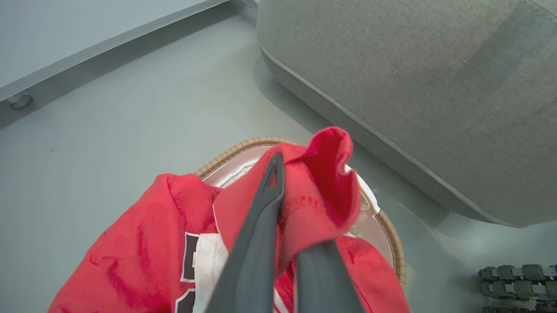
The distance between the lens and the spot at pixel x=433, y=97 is 9.9 in.
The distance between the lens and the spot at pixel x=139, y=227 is 7.1 in.
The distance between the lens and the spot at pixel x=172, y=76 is 18.4 in.
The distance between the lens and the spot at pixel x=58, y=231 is 11.5 in.
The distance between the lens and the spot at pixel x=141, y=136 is 15.3 in.
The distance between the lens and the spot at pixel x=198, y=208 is 8.4 in.
